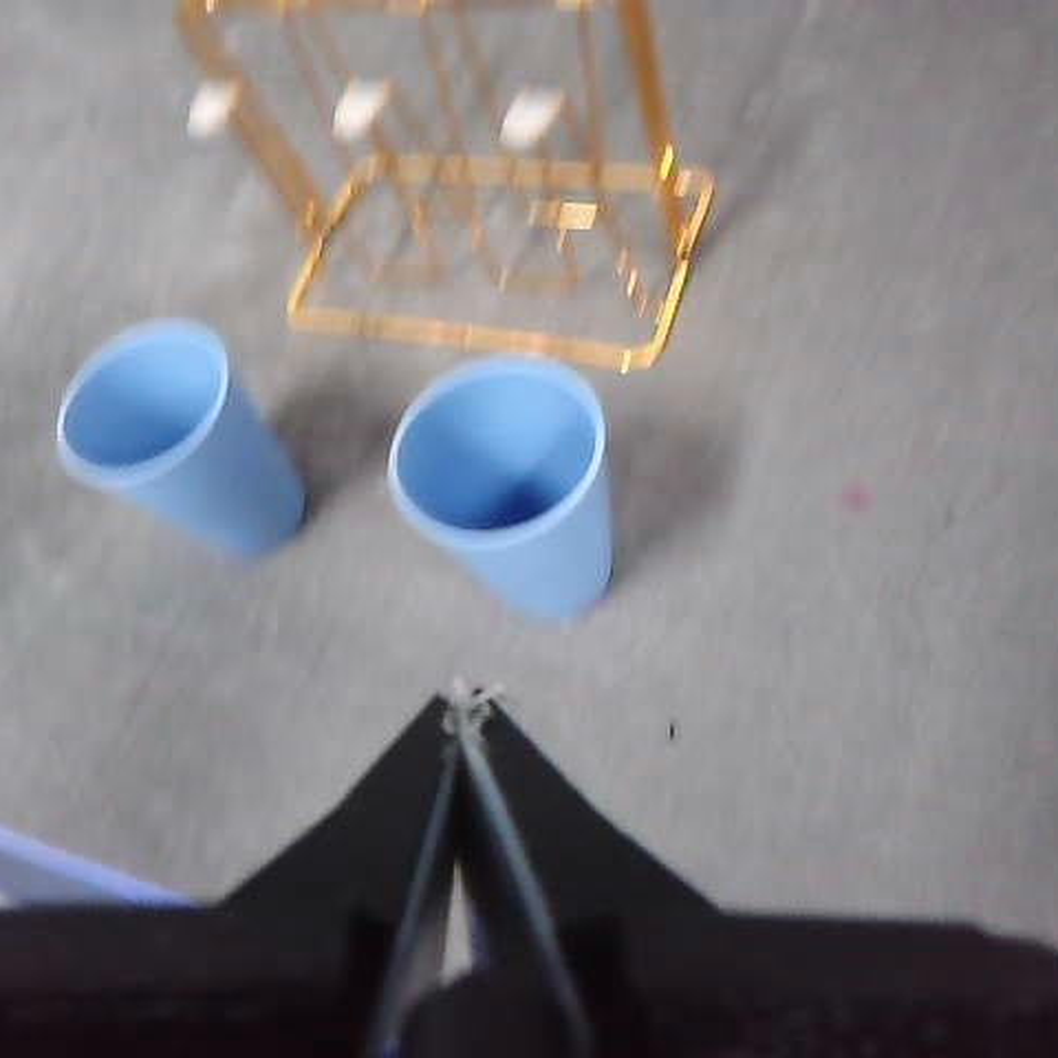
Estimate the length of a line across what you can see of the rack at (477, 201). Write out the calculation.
Physical span ≈ 24.2 cm
Edge pixels: (267, 186), (715, 186)
Span in the image = 715 - 267 = 448 px
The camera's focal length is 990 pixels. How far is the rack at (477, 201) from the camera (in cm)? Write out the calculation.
Distance from the camera = focal length · physical span / span in the image = 990 · 24.2 / 448 = 53.5 cm
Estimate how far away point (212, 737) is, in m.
0.469
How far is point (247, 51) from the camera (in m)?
0.720
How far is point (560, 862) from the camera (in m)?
0.087
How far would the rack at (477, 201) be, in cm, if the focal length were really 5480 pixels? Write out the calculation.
Distance from the camera = focal length · physical span / span in the image = 5480 · 24.2 / 448 = 296.0 cm
